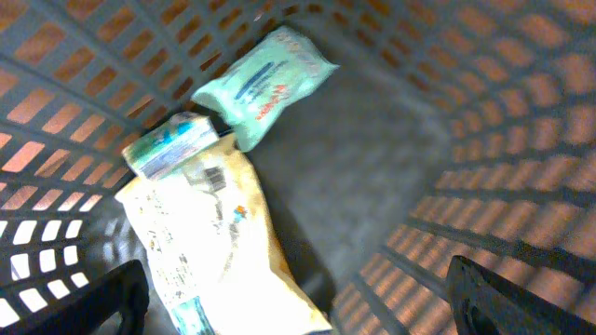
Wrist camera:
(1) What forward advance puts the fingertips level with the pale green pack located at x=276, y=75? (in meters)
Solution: 0.217 m
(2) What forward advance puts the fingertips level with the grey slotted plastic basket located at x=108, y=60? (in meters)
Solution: 0.137 m
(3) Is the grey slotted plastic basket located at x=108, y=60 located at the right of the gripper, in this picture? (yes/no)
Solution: no
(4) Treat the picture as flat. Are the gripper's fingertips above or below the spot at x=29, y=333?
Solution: above
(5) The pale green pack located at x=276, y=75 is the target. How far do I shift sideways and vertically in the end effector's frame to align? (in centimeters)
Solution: left: 2.1 cm; up: 2.6 cm
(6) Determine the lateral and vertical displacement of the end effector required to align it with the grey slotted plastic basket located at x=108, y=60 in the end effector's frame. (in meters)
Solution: left: 0.125 m; up: 0.049 m
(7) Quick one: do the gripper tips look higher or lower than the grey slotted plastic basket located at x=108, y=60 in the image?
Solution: lower
